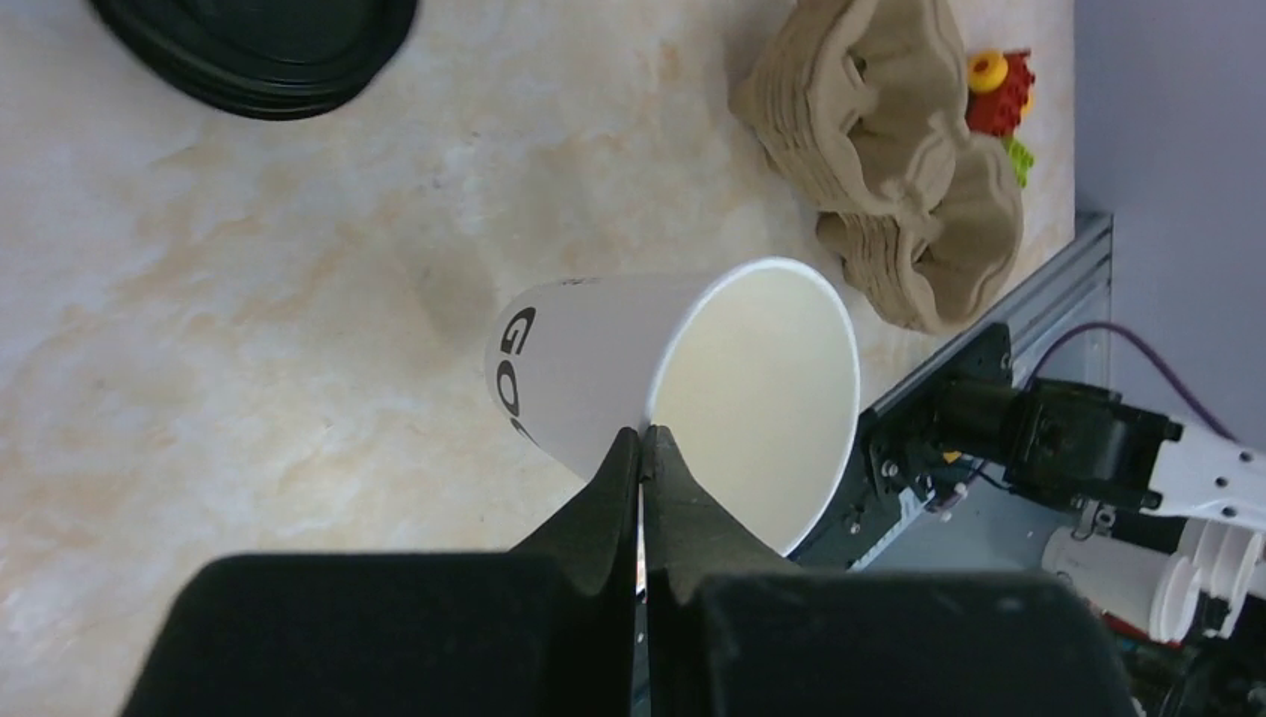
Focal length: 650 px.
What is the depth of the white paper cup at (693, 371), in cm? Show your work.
Real span ~ 12.1 cm
Edges: (511, 304), (854, 431)
Span in pixels = sqrt((854 - 511)**2 + (431 - 304)**2) = 366 px
Depth = focal length * real span / span in pixels = 650 * 12.1 / 366 = 21.5 cm
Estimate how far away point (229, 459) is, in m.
0.25
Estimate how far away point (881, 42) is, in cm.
33.2
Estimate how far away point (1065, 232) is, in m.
0.62
